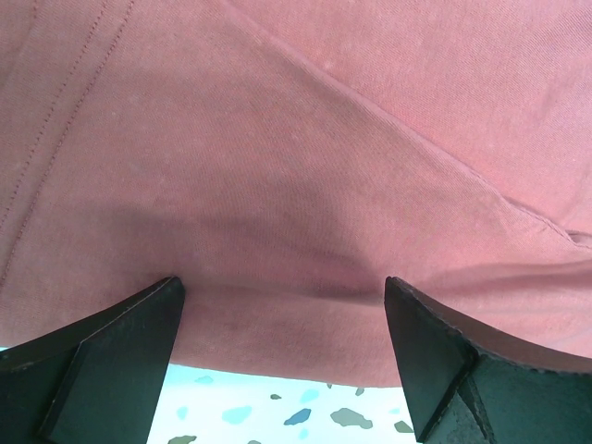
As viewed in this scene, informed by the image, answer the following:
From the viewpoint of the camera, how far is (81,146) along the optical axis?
125mm

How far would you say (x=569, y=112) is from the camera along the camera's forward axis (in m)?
0.17

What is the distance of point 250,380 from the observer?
178 millimetres

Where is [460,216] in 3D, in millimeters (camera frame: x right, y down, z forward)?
(78, -4, 177)

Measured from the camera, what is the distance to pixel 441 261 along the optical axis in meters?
0.18

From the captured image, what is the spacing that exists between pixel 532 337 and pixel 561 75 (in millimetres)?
146

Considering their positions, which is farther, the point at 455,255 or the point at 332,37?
the point at 455,255

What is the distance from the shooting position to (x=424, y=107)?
0.503ft

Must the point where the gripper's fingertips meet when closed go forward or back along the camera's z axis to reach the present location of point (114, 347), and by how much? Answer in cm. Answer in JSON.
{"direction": "back", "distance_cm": 5.5}

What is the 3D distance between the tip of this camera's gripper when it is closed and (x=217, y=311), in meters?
0.03

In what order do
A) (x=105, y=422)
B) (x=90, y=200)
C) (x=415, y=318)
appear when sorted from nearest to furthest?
(x=105, y=422)
(x=415, y=318)
(x=90, y=200)

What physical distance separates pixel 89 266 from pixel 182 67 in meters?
0.08

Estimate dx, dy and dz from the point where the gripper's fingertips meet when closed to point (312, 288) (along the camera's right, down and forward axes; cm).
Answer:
(1.3, 0.4, 1.7)

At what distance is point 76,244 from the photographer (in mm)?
135

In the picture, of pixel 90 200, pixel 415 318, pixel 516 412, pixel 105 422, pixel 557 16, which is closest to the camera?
pixel 516 412

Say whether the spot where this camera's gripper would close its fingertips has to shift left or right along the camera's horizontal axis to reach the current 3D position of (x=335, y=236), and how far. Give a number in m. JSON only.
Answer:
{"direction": "right", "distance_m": 0.023}

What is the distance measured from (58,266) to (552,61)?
8.92 inches

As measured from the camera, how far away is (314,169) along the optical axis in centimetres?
15.0

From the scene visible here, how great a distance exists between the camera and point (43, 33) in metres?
0.11

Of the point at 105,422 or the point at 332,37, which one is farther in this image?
the point at 332,37

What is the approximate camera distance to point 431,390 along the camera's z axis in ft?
0.32

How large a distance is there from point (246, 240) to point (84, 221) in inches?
2.39

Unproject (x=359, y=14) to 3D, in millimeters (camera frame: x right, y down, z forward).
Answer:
(22, -79, 134)

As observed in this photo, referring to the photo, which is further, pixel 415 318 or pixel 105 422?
pixel 415 318

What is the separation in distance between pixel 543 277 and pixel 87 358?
8.80 inches

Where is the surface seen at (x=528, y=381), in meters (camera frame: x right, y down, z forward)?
(0.036, 0.025, 0.057)

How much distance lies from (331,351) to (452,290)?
71mm
